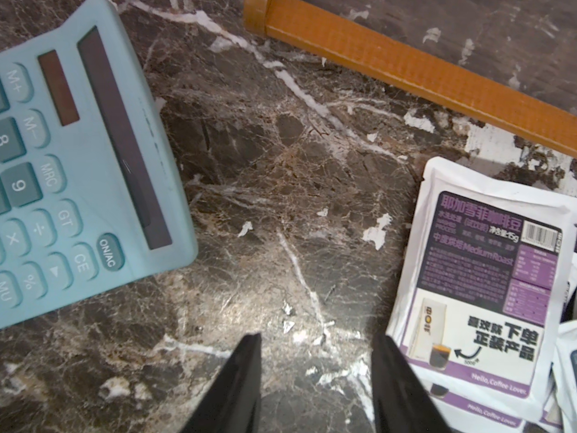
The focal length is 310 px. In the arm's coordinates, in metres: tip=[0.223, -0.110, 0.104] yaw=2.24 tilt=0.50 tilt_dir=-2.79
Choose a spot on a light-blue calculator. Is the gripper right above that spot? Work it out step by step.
Light-blue calculator: at (22, 169)
Spot straight below the gripper: (291, 266)
Error right in the picture: about -0.129 m
Error up in the picture: about 0.055 m
Picture right, in the arm's axes = (cos(yaw), sin(yaw)) = (cos(2.24), sin(2.24)) = (-0.620, 0.784)
Picture up, in the arm's axes = (-sin(yaw), cos(yaw)) = (-0.784, -0.620)
Move = error right * picture right + error up * picture up = -0.129 * (-0.620, 0.784) + 0.055 * (-0.784, -0.620) = (0.037, -0.135) m
Target = tip + move = (0.223, -0.110) + (0.037, -0.135) = (0.260, -0.245) m
Length of the move = sqrt(0.037^2 + (-0.135)^2) = 0.140 m
Lined up (within 0.02 m)? 0.140 >= 0.02, so no
